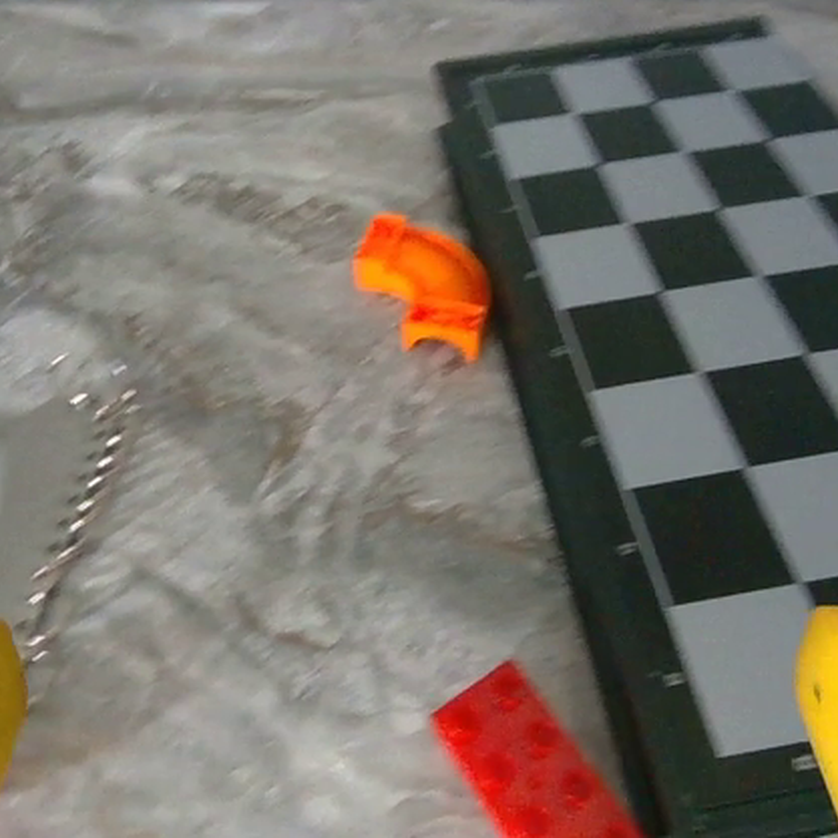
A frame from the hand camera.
Right now, the red studded block is 0.16 meters from the gripper tips.
Measured sideways from the fingers, the position of the chessboard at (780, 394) is 0.13 meters right.
From the lens, the chessboard is about 0.27 meters away.
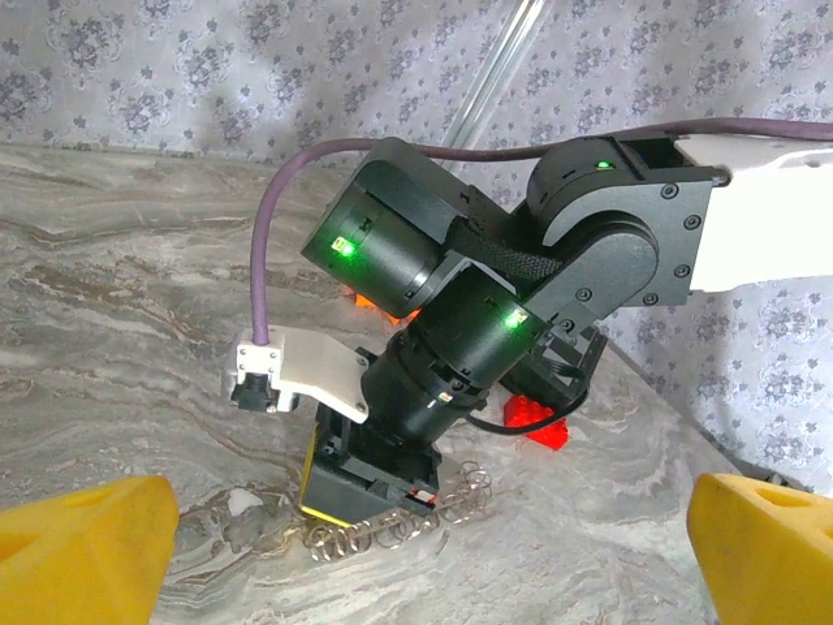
Right now, the red block is 0.43 meters from the gripper tips.
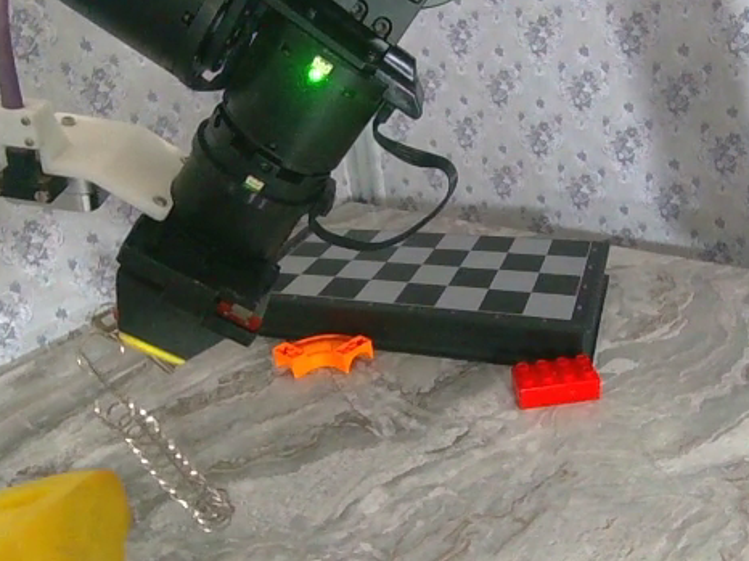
Right now, the red block is 0.41 meters from the gripper tips.
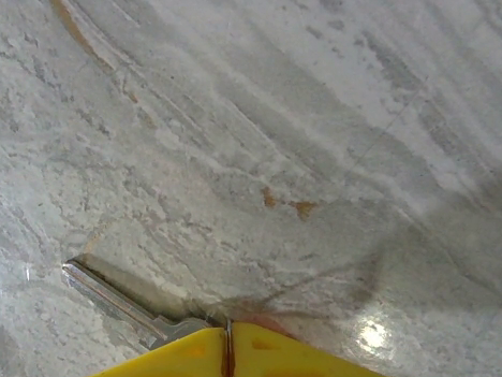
Right now, the silver key is 0.04 meters from the gripper tips.
